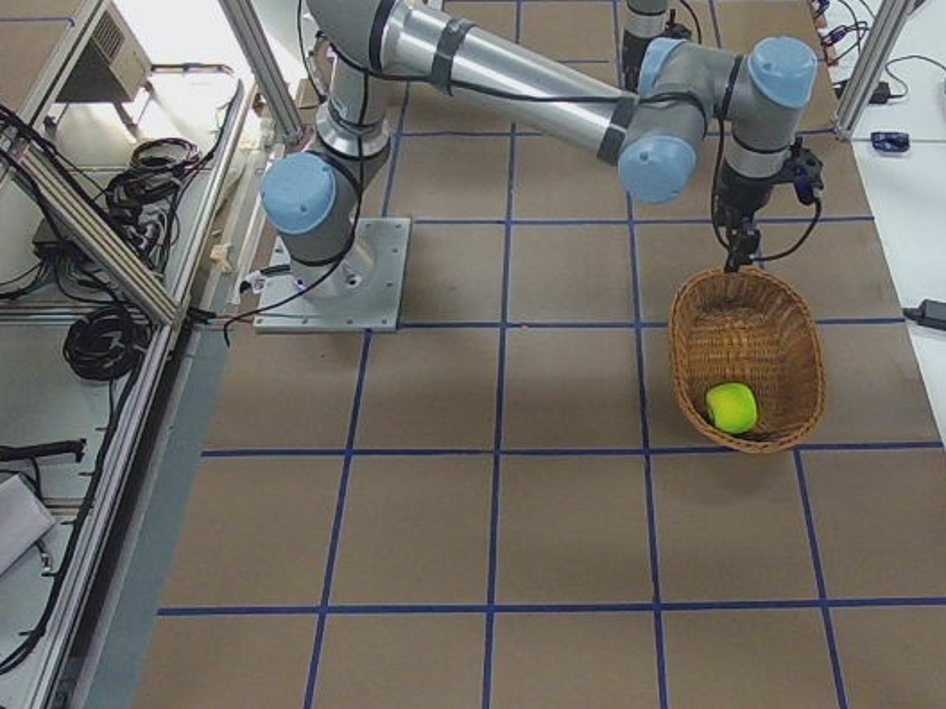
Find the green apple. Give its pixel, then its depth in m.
(731, 407), 1.000 m
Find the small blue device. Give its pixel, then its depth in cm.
(882, 140), 149.7 cm
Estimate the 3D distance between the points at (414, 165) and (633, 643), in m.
1.004
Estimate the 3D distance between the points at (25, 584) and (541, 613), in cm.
144.6
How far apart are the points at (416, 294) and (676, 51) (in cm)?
65.5
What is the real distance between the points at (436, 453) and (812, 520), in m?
0.594
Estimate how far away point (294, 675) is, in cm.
90.6
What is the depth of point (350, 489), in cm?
103.4
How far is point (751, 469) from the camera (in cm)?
104.7
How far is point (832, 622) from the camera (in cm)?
93.3
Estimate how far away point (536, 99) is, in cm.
70.1
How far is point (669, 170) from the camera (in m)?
0.690
